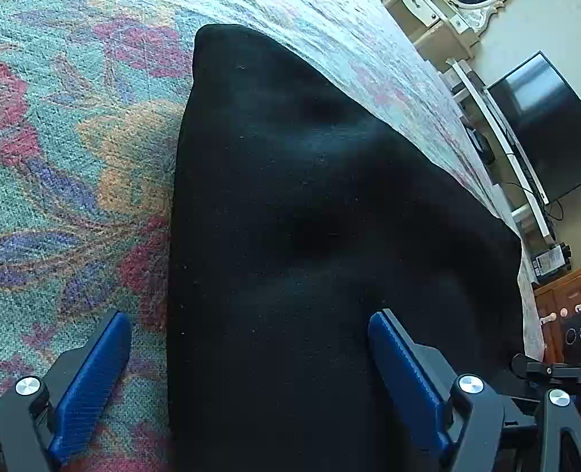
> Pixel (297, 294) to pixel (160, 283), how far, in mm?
~50 millimeters
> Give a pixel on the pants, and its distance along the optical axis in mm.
(304, 210), 130 millimeters
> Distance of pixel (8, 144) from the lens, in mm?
~95 millimeters
